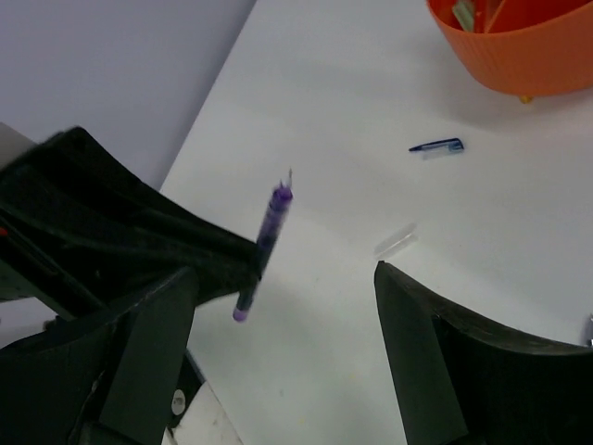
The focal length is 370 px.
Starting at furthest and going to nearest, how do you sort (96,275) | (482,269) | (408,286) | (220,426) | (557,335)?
(220,426), (482,269), (557,335), (96,275), (408,286)

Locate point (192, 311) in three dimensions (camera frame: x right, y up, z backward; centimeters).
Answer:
(-4.1, -3.3, -14.2)

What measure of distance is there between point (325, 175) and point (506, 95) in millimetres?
187

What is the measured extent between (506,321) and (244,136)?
0.42m

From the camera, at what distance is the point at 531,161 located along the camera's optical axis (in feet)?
0.90

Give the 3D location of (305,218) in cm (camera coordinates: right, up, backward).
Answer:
(0.8, 0.8, -41.3)

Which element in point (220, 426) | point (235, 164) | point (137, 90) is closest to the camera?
point (220, 426)

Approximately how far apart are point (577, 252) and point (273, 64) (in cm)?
45.8

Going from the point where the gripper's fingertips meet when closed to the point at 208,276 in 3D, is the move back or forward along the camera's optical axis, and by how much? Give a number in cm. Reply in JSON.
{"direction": "forward", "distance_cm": 3.8}

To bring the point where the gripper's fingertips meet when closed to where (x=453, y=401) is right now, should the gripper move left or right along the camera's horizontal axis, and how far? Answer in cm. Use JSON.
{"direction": "right", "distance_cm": 3.7}

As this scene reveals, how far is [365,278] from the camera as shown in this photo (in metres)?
0.34

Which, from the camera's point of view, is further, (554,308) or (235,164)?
(235,164)

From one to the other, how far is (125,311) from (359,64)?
409 mm

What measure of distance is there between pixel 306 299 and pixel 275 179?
16.5 centimetres

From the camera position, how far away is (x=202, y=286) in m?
0.19

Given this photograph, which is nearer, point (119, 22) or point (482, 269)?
point (482, 269)

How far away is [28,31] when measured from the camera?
50.7cm

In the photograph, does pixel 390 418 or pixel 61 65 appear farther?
pixel 61 65

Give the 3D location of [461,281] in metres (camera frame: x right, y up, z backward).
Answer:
(0.127, -0.044, -0.282)

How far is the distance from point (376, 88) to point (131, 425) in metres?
0.39

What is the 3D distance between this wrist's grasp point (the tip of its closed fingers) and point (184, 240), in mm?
74

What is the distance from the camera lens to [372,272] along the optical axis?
0.34 m

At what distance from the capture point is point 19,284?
7.36 inches

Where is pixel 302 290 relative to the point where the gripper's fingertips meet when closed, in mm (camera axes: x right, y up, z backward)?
(10, -50, -237)

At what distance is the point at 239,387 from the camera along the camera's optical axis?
0.41 metres

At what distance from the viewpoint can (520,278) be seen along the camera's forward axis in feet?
0.84

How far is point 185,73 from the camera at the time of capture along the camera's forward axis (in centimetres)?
65.0
